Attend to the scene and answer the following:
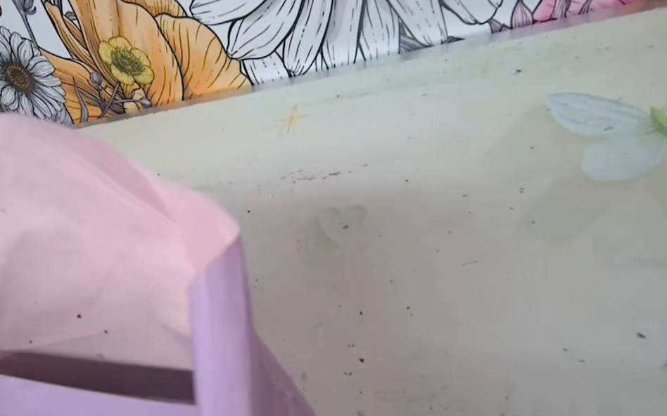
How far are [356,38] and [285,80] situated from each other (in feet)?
0.255

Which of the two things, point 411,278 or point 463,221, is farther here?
point 463,221

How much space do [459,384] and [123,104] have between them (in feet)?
1.672

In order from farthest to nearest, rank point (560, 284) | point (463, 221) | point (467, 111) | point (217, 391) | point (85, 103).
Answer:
point (85, 103) > point (467, 111) > point (463, 221) > point (560, 284) > point (217, 391)

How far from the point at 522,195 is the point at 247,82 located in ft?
1.066

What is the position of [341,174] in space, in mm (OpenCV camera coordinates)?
(2, -21, 366)

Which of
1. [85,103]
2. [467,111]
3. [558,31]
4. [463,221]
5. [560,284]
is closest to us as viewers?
[560,284]

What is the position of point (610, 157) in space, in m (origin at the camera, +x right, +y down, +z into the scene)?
(0.155, -0.024, 0.315)

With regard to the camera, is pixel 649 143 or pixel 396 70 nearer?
pixel 649 143

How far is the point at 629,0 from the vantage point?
0.440 m

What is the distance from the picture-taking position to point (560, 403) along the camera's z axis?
0.225 metres

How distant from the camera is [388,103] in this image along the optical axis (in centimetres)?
40.9

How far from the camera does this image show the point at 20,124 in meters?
0.106

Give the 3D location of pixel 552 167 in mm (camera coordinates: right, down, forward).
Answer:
(127, -19, 321)

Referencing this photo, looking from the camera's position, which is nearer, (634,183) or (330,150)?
(634,183)

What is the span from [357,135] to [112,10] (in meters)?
0.304

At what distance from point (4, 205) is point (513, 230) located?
10.28 inches

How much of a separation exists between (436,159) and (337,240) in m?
0.089

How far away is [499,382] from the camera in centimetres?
23.7

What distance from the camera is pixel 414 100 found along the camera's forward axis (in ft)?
1.320

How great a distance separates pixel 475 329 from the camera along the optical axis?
0.258 metres

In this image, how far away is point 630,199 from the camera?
11.48 inches

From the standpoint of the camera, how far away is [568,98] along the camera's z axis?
1.174ft
